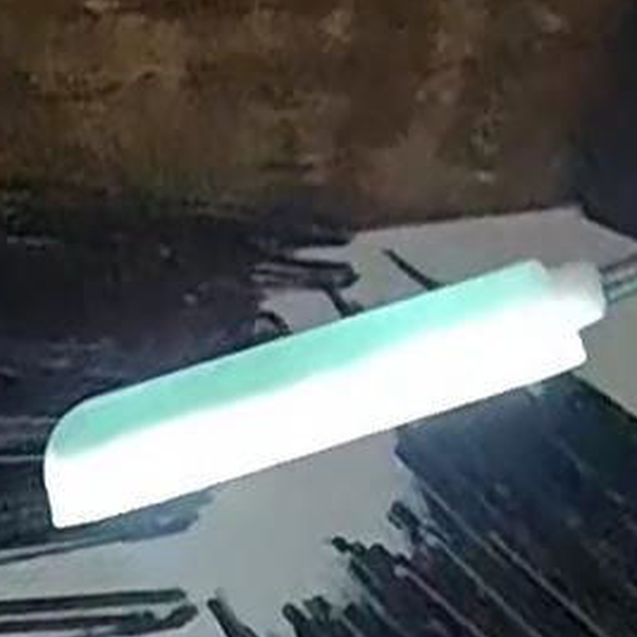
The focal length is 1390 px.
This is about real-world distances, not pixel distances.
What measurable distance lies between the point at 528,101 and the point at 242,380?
0.494 meters

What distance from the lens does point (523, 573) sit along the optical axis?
17.08 inches

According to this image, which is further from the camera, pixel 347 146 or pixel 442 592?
pixel 347 146

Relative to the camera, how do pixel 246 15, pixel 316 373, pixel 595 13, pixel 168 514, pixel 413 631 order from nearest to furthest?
pixel 316 373, pixel 413 631, pixel 168 514, pixel 246 15, pixel 595 13

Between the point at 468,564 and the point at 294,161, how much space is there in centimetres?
27.2

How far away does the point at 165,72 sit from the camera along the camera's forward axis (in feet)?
1.949

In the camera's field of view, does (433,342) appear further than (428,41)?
No

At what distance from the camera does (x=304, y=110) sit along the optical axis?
2.064ft

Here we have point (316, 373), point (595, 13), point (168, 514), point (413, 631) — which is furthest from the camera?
point (595, 13)

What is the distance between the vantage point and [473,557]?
43.1 centimetres

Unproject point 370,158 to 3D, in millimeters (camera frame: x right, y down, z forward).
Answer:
(25, -76, 668)

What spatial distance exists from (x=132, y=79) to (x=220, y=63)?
3.8cm

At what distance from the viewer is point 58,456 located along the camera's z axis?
20.7 centimetres

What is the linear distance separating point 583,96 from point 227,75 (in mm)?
184

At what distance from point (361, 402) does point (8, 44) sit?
0.385 m

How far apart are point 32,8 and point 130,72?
52 millimetres

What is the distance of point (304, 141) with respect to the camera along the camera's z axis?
64.4 cm

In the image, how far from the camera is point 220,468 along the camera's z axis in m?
0.212

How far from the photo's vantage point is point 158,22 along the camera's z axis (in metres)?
0.574

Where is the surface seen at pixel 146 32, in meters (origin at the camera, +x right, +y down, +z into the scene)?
(-0.071, -0.117, 0.575)

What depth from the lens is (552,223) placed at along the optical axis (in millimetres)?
719

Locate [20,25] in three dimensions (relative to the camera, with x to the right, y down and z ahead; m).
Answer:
(-0.117, -0.115, 0.549)

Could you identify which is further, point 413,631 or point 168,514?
point 168,514
